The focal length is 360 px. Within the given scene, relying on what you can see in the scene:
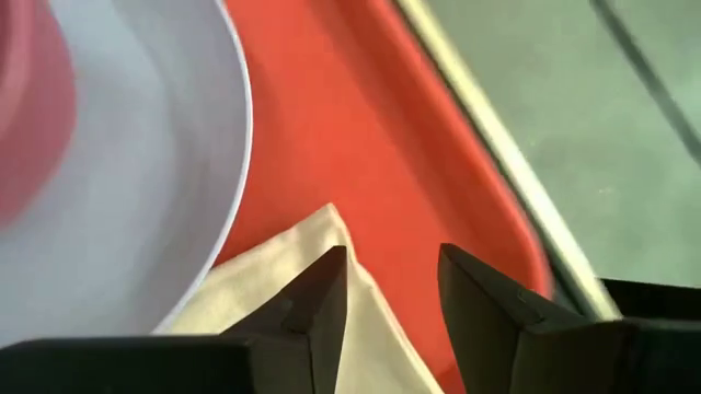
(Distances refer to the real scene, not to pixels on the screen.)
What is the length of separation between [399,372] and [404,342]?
15mm

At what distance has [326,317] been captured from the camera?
2.77 inches

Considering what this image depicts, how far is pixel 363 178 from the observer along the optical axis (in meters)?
0.201

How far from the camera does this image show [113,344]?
34mm

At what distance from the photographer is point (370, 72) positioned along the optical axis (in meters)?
0.215

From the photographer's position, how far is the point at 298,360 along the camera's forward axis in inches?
2.03

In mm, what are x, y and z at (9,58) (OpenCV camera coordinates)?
(-95, -38, 96)

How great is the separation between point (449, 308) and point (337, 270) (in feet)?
0.102

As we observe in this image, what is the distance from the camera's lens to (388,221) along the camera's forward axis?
0.199m

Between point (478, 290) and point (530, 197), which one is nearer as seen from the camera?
point (478, 290)

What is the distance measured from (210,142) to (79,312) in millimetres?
98

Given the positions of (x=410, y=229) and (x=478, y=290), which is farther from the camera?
(x=410, y=229)

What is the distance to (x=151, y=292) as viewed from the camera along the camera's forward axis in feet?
0.525

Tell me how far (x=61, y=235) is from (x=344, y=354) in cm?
14.6

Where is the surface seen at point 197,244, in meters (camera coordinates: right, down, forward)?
(-0.073, 0.021, 0.162)

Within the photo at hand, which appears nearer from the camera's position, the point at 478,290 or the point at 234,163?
the point at 478,290

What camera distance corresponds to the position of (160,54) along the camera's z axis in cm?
18.4

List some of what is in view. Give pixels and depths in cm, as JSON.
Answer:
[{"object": "tan napkin", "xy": [263, 286], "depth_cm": 17.2}]
